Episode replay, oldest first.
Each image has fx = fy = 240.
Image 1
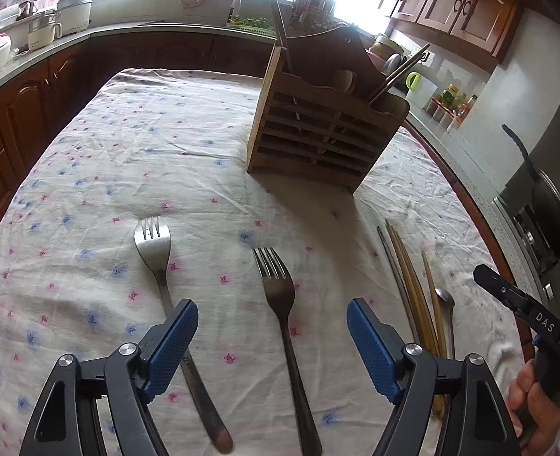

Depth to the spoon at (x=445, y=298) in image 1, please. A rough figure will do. Estimated at 0.24 m.
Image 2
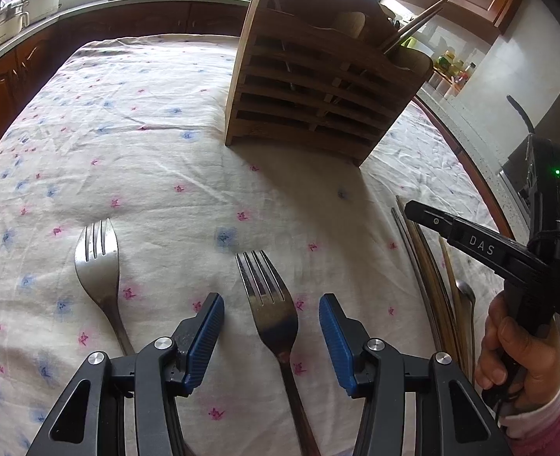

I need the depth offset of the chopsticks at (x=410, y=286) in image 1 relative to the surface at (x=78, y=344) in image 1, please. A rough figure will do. 0.13 m farther.
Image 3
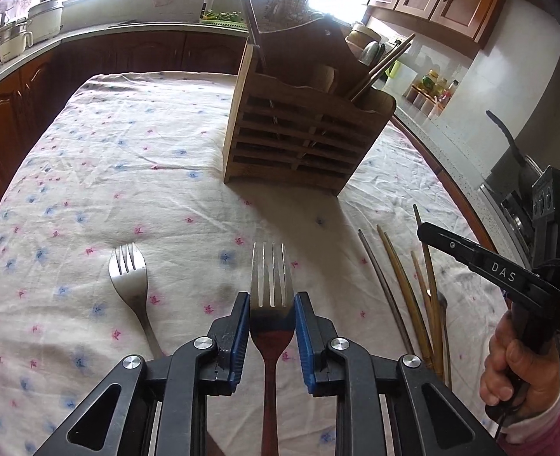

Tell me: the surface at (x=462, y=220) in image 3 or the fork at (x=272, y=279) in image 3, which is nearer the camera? The fork at (x=272, y=279) in image 3, by the look of it.
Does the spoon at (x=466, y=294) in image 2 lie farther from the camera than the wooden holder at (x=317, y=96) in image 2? yes
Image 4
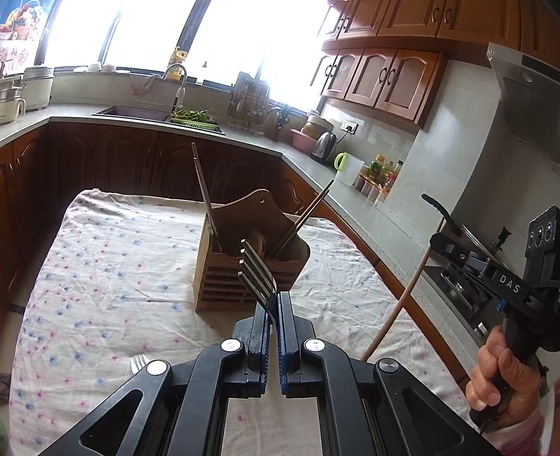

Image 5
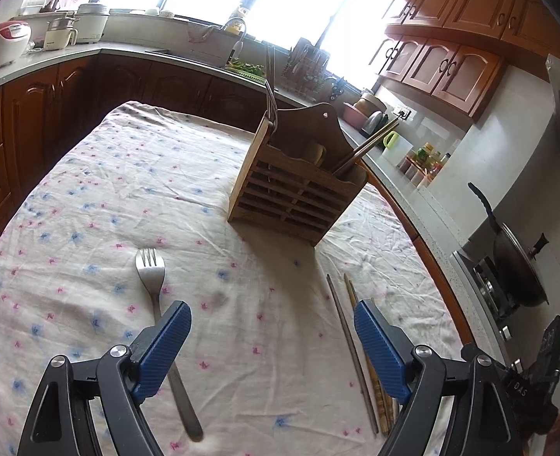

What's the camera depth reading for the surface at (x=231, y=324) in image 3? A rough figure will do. The camera is 0.09 m from the surface at (x=231, y=324) in image 3.
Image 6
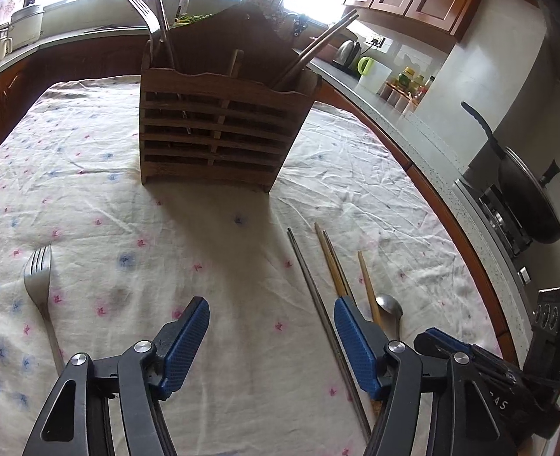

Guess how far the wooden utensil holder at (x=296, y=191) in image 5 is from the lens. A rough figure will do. The depth is 0.30 m.
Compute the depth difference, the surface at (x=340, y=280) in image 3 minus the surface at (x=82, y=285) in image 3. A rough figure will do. The surface at (x=340, y=280) in image 3 sits 0.08 m further back.
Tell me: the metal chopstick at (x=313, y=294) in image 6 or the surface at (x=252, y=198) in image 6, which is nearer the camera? The metal chopstick at (x=313, y=294) in image 6 is nearer.
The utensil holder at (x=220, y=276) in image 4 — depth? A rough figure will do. Somewhere near 0.32 m.
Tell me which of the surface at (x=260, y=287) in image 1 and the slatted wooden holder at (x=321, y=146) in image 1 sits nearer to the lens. Going with the surface at (x=260, y=287) in image 1.
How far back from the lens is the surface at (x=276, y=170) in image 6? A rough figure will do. 0.25 m or so.
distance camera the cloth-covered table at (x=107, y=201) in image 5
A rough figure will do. Somewhere near 0.24 m.
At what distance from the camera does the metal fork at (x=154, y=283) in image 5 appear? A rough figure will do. The camera is 0.19 m from the metal fork at (x=154, y=283) in image 5.
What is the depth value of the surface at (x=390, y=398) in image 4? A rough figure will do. The depth is 0.05 m.
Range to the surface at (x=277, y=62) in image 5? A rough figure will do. Close to 1.45 m.
